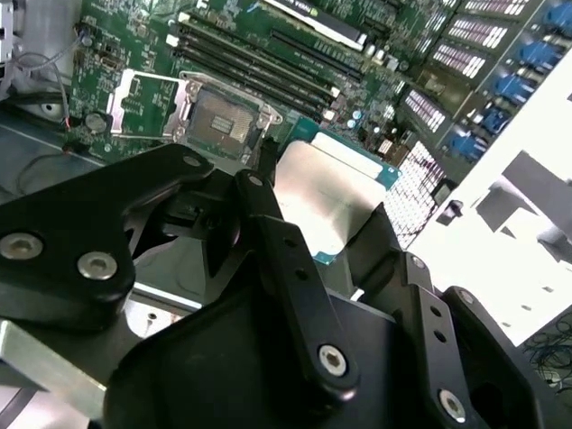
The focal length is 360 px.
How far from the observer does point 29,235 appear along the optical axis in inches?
2.56

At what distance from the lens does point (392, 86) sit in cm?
32.5

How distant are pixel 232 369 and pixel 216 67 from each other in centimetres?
30.0

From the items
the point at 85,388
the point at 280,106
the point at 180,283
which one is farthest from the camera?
the point at 280,106

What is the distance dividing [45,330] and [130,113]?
1.057 feet

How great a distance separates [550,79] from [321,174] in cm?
13.3

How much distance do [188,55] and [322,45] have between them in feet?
0.38

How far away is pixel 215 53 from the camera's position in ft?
1.01

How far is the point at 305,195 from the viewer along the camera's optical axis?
14.5 centimetres

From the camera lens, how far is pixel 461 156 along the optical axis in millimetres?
237

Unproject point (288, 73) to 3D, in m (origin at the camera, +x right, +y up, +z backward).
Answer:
(0.002, 0.126, -0.317)

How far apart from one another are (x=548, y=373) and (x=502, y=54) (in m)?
2.48

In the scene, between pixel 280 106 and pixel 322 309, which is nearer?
pixel 322 309

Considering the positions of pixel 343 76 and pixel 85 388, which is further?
pixel 343 76

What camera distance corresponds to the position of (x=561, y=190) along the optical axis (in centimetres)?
31.0

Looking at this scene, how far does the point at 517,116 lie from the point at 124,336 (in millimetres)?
208

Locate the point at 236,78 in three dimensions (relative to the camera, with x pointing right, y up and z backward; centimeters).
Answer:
(-4.4, 12.2, -31.8)

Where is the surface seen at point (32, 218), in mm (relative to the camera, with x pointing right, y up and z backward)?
(-49, -1, -69)

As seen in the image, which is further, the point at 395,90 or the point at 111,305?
the point at 395,90

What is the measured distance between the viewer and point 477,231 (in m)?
0.44

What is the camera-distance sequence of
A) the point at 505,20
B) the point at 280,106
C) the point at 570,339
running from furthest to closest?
1. the point at 570,339
2. the point at 280,106
3. the point at 505,20

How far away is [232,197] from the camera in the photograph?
11.3cm

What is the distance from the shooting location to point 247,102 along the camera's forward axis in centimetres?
33.3
